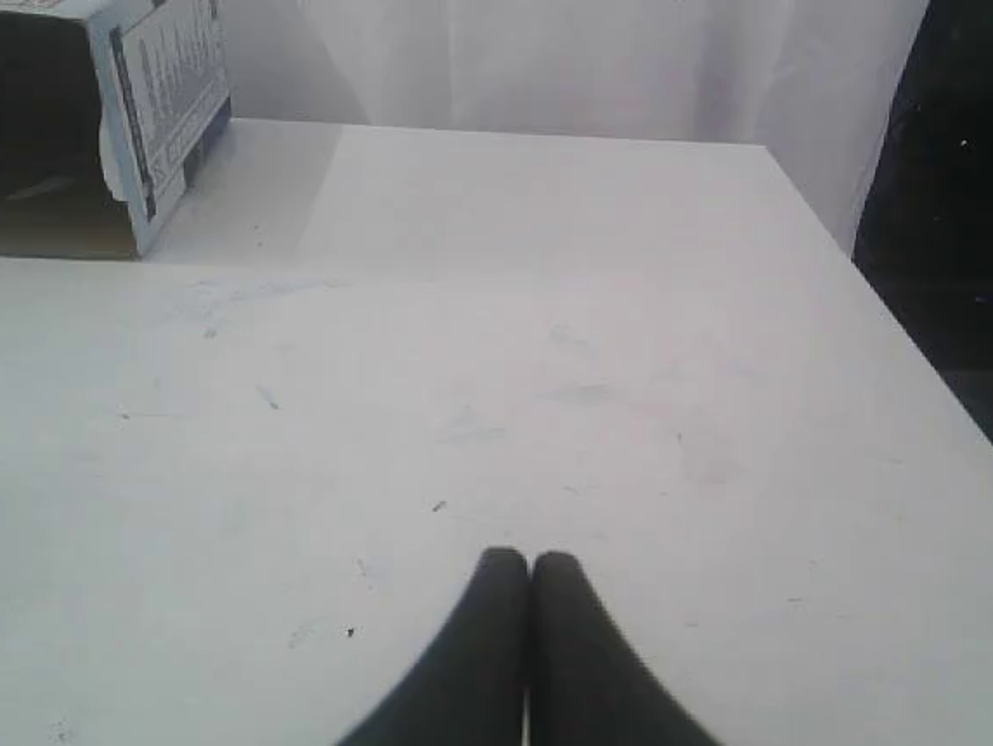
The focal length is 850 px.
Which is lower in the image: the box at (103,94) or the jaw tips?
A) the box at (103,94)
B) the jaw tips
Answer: B
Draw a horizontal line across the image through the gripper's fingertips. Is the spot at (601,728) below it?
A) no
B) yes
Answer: B
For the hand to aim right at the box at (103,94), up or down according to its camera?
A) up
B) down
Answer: A
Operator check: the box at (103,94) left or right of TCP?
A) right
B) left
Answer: B
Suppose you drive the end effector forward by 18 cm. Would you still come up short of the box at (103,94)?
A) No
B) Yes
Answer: B
